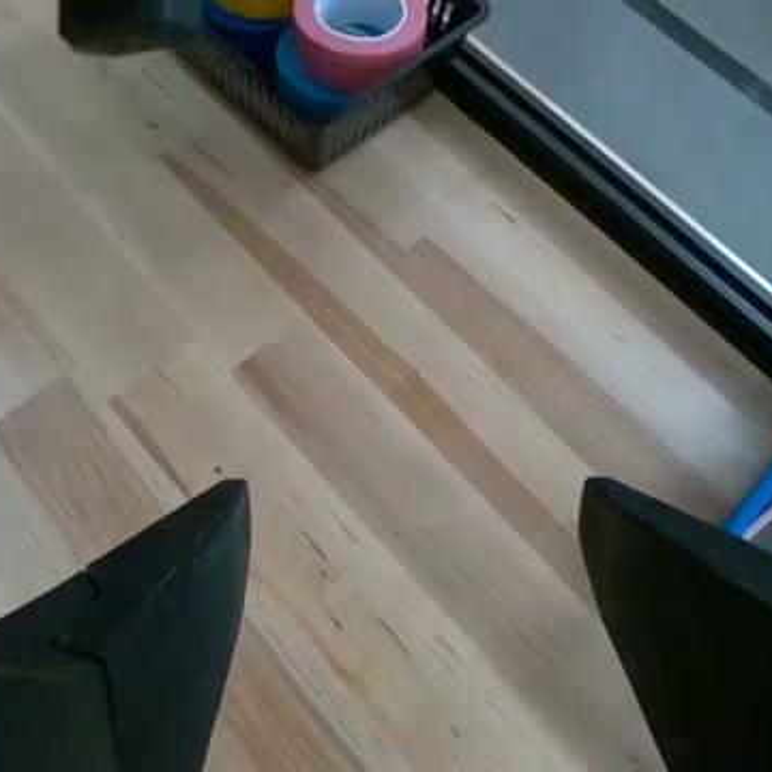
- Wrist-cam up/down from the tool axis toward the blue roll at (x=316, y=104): up
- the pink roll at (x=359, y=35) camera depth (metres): 0.32
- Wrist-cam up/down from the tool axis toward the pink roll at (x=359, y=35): up
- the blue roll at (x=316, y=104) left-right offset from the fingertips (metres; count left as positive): +0.03
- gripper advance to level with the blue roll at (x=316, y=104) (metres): 0.26
